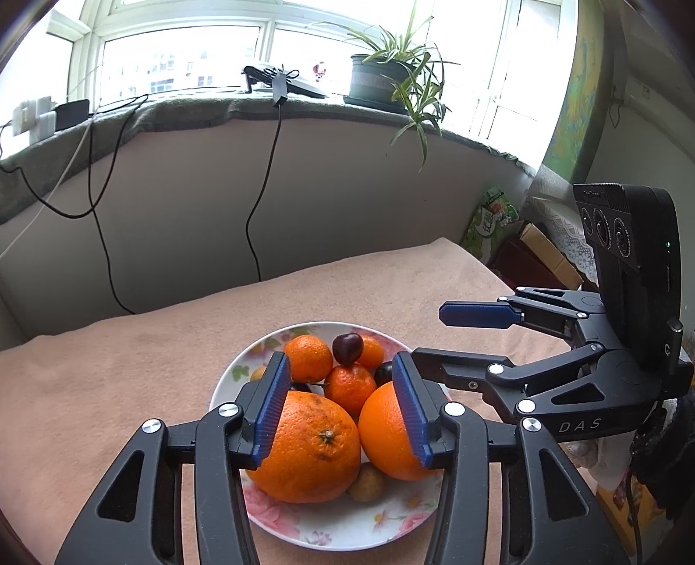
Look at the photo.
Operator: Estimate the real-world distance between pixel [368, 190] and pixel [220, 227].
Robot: around 0.271 metres
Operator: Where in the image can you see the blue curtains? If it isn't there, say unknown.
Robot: unknown
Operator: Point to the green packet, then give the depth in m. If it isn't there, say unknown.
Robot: [491, 221], 0.726 metres
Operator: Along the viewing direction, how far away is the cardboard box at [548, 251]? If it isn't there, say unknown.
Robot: around 0.630 metres
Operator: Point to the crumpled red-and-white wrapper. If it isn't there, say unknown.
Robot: unknown
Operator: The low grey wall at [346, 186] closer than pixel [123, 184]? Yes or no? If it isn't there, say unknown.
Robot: no
